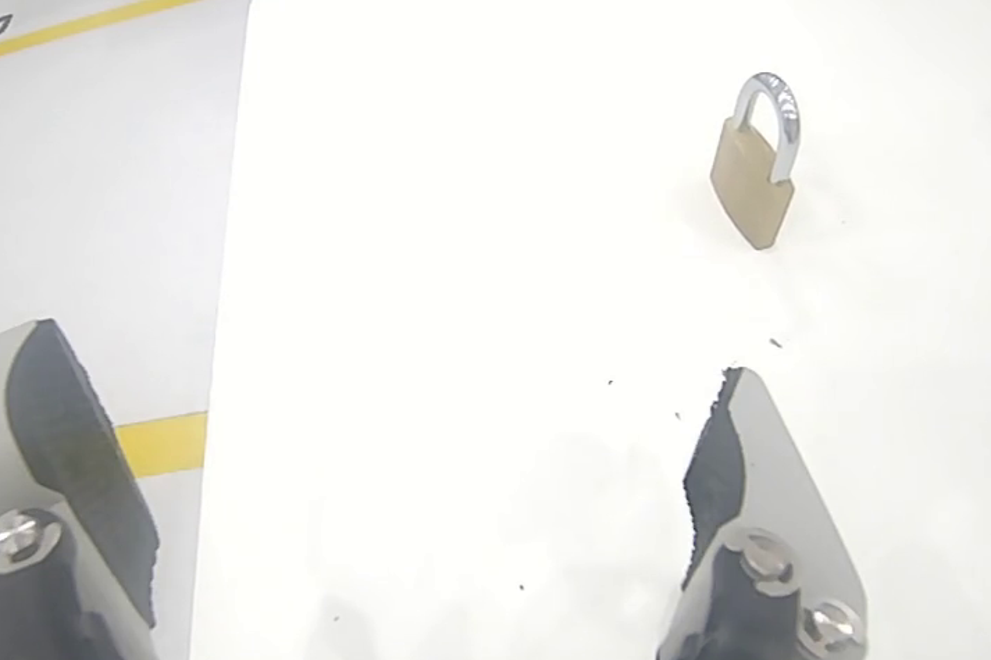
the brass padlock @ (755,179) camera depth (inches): 10.1
